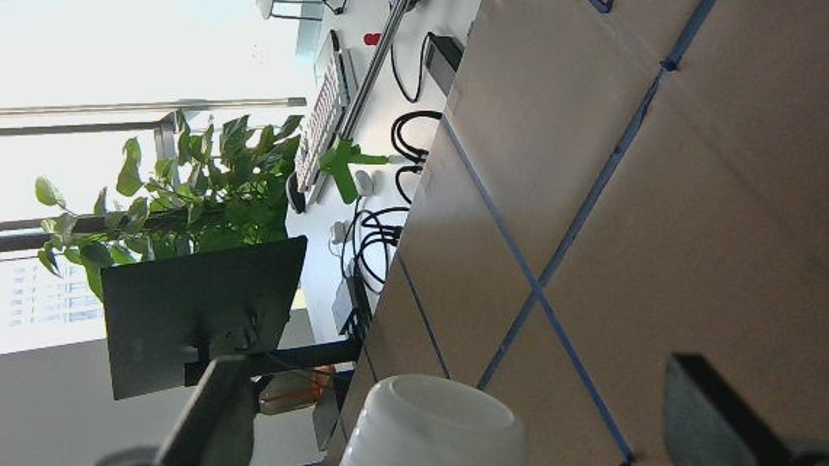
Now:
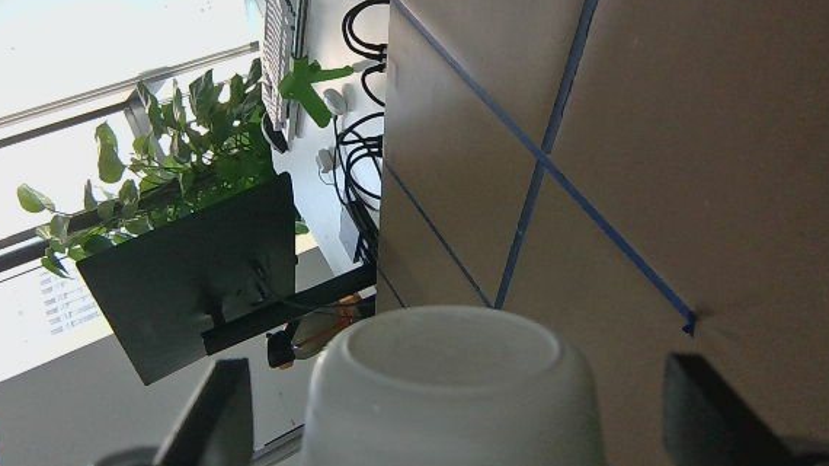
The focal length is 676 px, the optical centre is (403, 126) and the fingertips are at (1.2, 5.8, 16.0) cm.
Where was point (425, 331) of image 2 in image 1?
[436, 391]
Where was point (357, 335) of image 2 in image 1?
[397, 381]
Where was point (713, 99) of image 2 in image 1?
[680, 283]
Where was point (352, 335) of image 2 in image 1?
[394, 381]
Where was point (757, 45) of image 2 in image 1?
[720, 253]
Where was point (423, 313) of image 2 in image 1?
[435, 380]
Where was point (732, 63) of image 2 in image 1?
[699, 260]
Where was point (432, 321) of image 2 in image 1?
[441, 386]
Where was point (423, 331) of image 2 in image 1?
[435, 390]
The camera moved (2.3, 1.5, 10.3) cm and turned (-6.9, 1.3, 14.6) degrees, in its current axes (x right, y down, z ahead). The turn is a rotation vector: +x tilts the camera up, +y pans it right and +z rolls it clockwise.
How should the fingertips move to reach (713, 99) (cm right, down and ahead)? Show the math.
Match in image 1: (680, 283)
Lens distortion: small
With the camera's turn undone = (680, 283) rotated by (6.9, -1.3, -14.6) degrees = (678, 128)
Disparity in x = 678 - 713 = -35 px
Pixels from centre = 678 - 403 = 275 px
Depth = (focal length * move right - pixels from centre * move ahead) / disparity = (676 * 2.3 - 275 * 10.3) / (-35) = (1554.8 - 2832.5) / (-35) = -1277.7 / (-35) = 36.5 cm
Right of the camera = (x - centre x) * depth / focal length = (713 - 403) * 36.5 / 676 = 16.7 cm
Down from the camera = (y - centre y) * depth / focal length = (99 - 126) * 36.5 / 676 = -1.5 cm
Offset = (right, down, depth) - fingertips = (16.7, -1.5, 36.5) - (1.2, 5.8, 16.0) = (15.5, -7.3, 20.5) cm
Between the fingers? no
